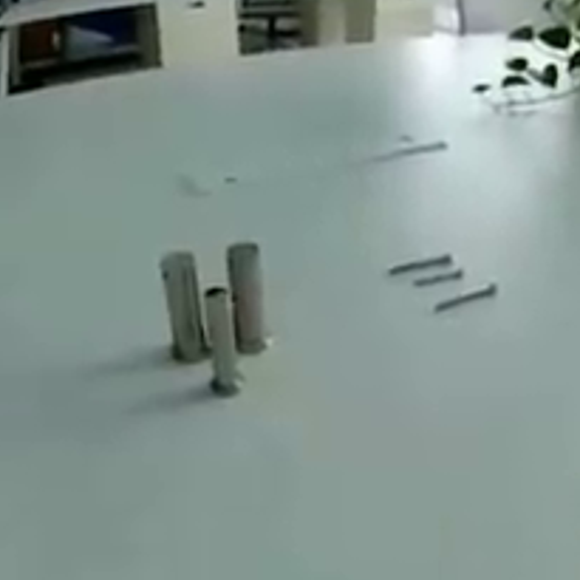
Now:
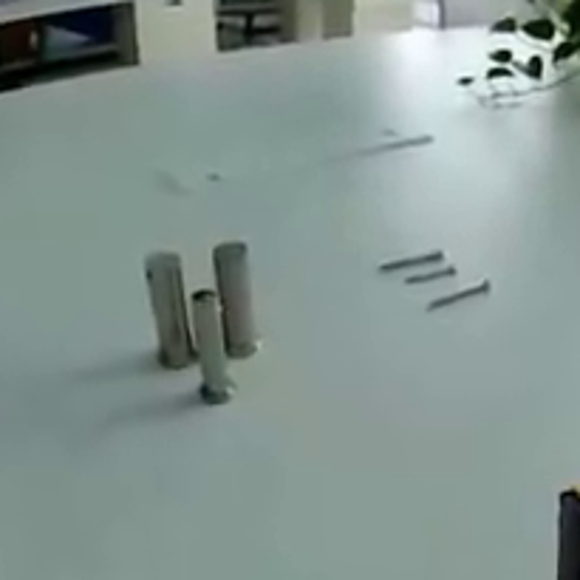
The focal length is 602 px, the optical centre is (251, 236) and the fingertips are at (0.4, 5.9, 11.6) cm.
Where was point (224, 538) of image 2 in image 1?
[233, 528]
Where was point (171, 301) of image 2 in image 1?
[185, 299]
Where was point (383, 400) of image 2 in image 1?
[391, 399]
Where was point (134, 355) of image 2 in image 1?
[147, 349]
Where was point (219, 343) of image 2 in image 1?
[230, 339]
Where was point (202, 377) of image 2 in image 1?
[213, 372]
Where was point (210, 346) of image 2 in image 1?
[222, 342]
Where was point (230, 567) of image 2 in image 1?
[238, 555]
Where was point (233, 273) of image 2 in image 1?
[245, 272]
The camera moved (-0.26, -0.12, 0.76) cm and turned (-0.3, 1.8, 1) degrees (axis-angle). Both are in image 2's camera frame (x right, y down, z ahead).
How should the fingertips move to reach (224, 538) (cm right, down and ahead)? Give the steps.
Same point in image 1: (233, 528)
Lens distortion: too large to triangulate
Depth by eye ≈ 23.3 cm
Right of the camera ≈ -1.1 cm
Down from the camera ≈ 12.9 cm
From the fingertips = (right, down, depth) − fingertips = (-1.1, 12.9, 23.3) − (0.4, 5.9, 11.6) = (-1.5, 7.0, 11.7) cm
Would the fingertips close on that exact spot? no
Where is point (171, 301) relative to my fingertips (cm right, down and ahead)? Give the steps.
Same point in image 1: (185, 299)
Lens distortion: small
With the camera's turn undone = (185, 299) rotated by (0.3, -1.8, -1) degrees = (167, 297)
Shift in x = 167 − 171 = -4 px, too small to triangulate
Depth by eye ≈ 31.9 cm
Right of the camera = (x − centre x) × depth ÷ focal length = (171 − 251) × 31.9 ÷ 602 = -4.2 cm
Down from the camera = (y − centre y) × depth ÷ focal length = (301 − 236) × 31.9 ÷ 602 = 3.4 cm
From the fingertips = (right, down, depth) − fingertips = (-4.2, 3.4, 31.9) − (0.4, 5.9, 11.6) = (-4.6, -2.5, 20.3) cm
Would the fingertips close on that exact spot? no
